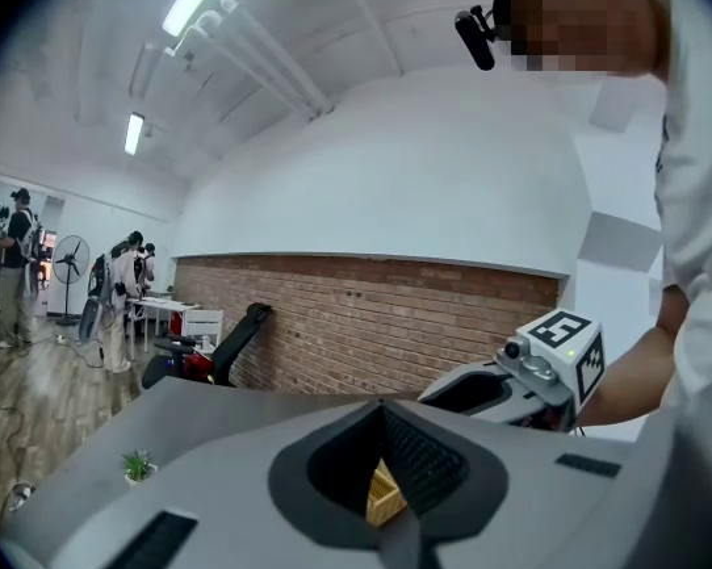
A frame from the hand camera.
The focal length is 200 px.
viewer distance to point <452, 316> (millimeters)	937
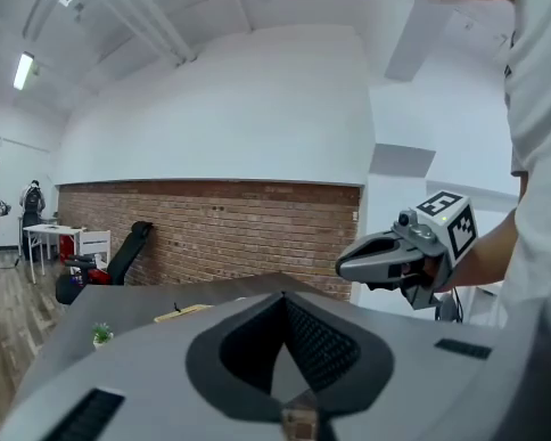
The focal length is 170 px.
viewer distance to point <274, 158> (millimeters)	1164
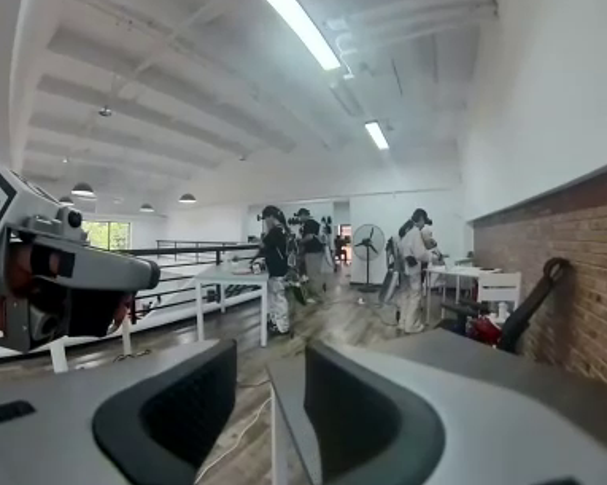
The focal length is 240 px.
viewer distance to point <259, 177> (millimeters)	5471
